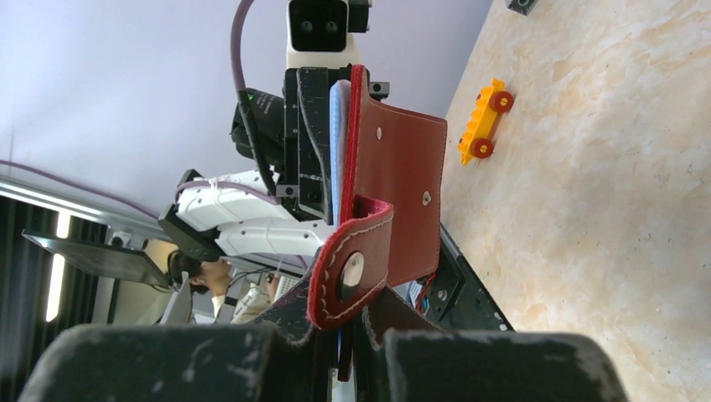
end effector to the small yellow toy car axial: 12.7 inches.
